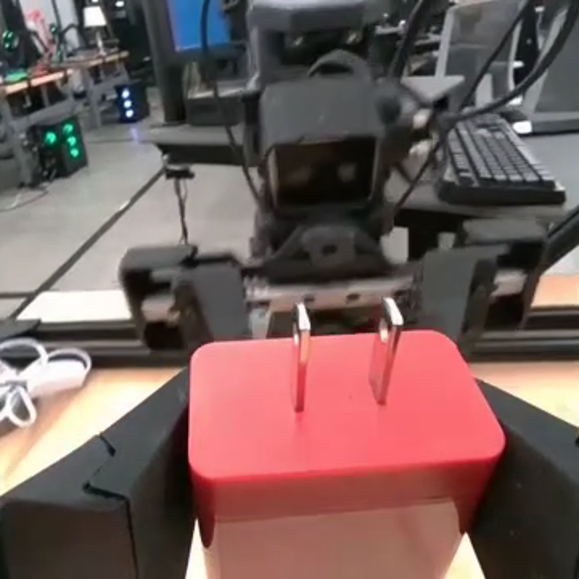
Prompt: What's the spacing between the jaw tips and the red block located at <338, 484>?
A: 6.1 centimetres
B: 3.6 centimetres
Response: B

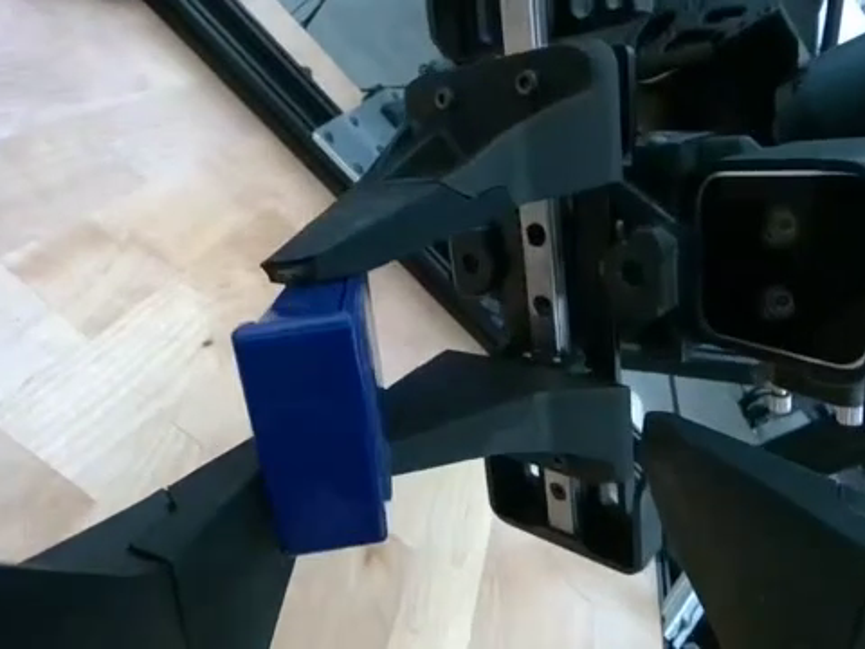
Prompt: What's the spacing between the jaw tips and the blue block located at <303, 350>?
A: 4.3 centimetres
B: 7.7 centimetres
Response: A

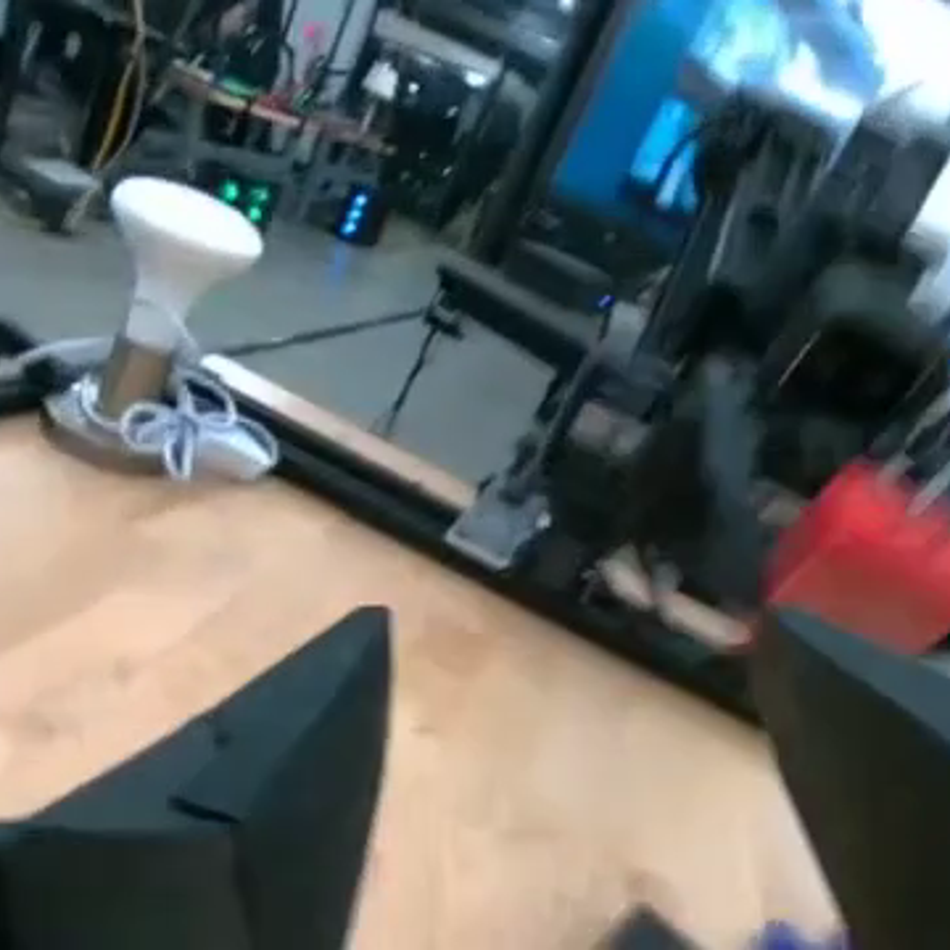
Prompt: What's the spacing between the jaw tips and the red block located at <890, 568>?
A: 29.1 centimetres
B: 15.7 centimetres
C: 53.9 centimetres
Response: B

